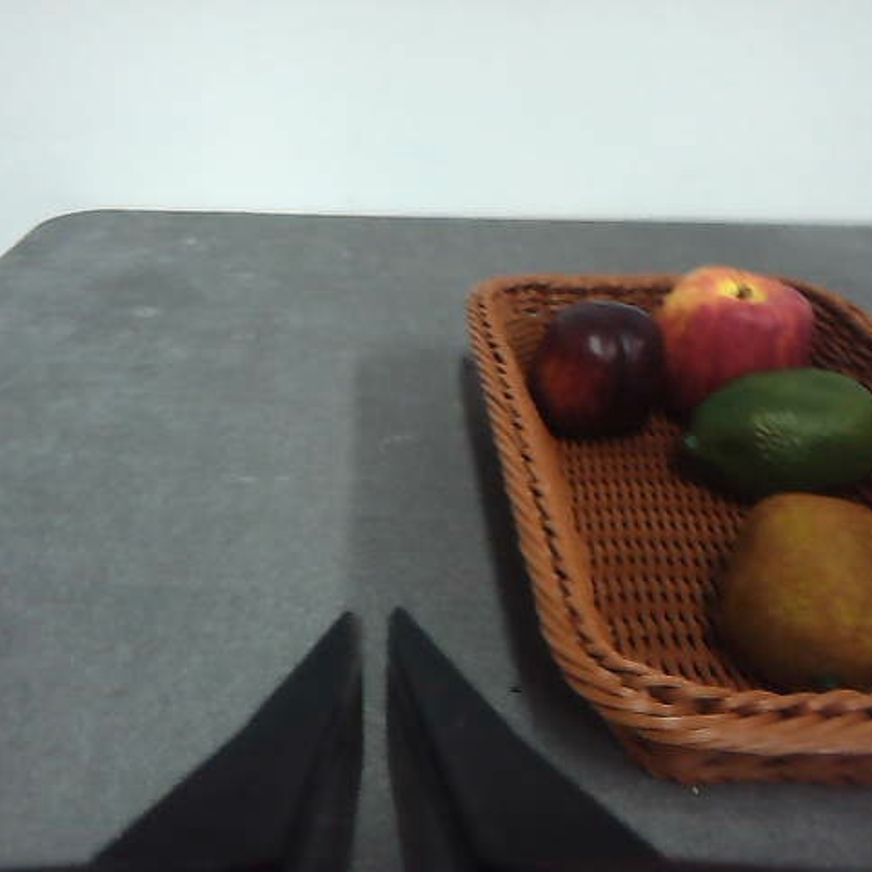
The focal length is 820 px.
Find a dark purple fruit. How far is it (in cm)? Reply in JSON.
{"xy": [598, 366], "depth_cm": 37.7}
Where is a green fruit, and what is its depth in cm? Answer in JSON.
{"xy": [785, 431], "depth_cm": 33.8}
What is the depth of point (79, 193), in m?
0.71
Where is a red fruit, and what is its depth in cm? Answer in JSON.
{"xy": [736, 327], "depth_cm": 37.6}
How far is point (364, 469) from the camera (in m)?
0.40
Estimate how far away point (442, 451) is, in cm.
41.6
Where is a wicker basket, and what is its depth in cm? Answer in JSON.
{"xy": [580, 598], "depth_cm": 24.0}
